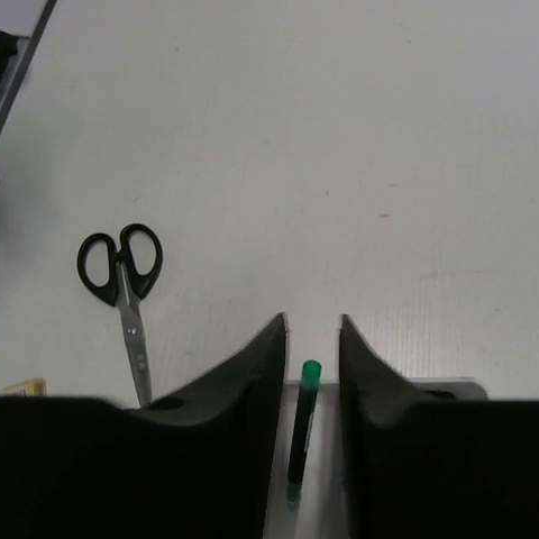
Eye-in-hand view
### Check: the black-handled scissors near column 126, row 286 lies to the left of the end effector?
Yes

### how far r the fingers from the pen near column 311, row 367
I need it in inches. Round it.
My estimate: 3 in.

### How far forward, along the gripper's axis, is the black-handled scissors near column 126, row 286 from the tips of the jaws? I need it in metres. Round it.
Around 0.12 m to go.

